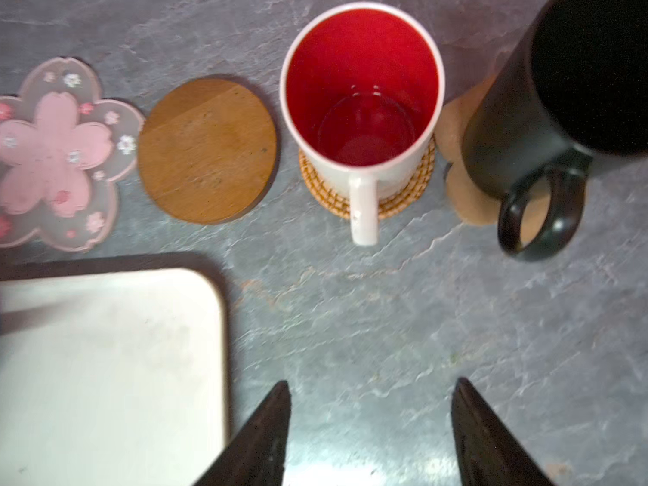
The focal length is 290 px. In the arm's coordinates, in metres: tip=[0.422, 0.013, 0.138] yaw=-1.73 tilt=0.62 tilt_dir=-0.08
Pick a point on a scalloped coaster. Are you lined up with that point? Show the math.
Scalloped coaster: at (470, 202)
Where the gripper would land if lowered vertically: (377, 334)
Gap right in the picture ≈ 0.071 m
Gap up in the picture ≈ 0.094 m
Picture right, in the arm's axes = (cos(yaw), sin(yaw)) = (cos(-1.73), sin(-1.73)) = (-0.159, -0.987)
Picture up, in the arm's axes = (-sin(yaw), cos(yaw)) = (0.987, -0.159)
Move = gap right × picture right + gap up × picture up = 0.071 × (-0.159, -0.987) + 0.094 × (0.987, -0.159) = (0.081, -0.085) m
New position = tip + move = (0.422, 0.013) + (0.081, -0.085) = (0.503, -0.072) m
Distance to move = √(0.081² + (-0.085)²) = 0.117 m
Lined up (within 0.02 m)? 0.117 ≥ 0.02, so no
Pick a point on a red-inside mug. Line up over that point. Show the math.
Red-inside mug: at (362, 94)
Where the gripper would land if lowered vertically: (377, 334)
Gap right in the picture ≈ -0.012 m
Gap up in the picture ≈ 0.170 m
Picture right, in the arm's axes = (cos(yaw), sin(yaw)) = (cos(-1.73), sin(-1.73)) = (-0.159, -0.987)
Picture up, in the arm's axes = (-sin(yaw), cos(yaw)) = (0.987, -0.159)
Move = gap right × picture right + gap up × picture up = -0.012 × (-0.159, -0.987) + 0.170 × (0.987, -0.159) = (0.170, -0.015) m
New position = tip + move = (0.422, 0.013) + (0.170, -0.015) = (0.592, -0.002) m
Distance to move = √(0.170² + (-0.015)²) = 0.171 m
Already lined up (within 0.02 m)? 0.171 ≥ 0.02, so no
